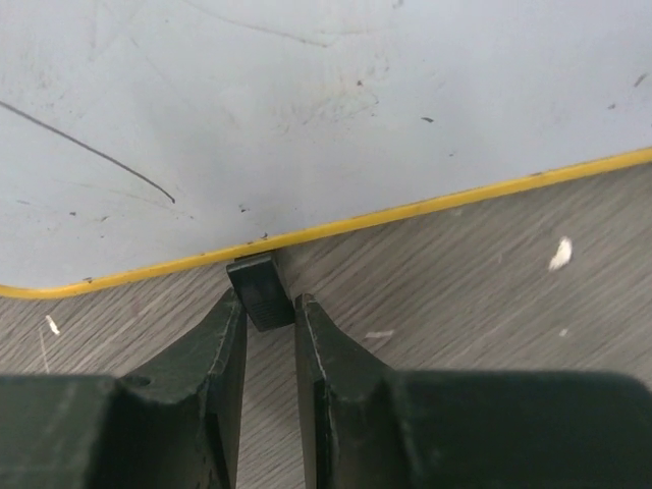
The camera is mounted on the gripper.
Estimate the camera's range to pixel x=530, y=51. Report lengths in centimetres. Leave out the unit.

13.8

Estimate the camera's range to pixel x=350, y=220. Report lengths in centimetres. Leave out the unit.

15.0

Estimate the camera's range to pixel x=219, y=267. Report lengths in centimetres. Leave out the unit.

15.5

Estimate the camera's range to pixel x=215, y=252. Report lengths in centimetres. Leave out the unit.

15.2

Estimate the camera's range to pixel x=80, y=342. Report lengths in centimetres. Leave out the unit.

16.1

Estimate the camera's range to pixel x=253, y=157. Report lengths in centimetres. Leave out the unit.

14.3

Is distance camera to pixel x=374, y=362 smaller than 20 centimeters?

Yes

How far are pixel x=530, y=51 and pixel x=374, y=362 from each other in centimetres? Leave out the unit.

10.7

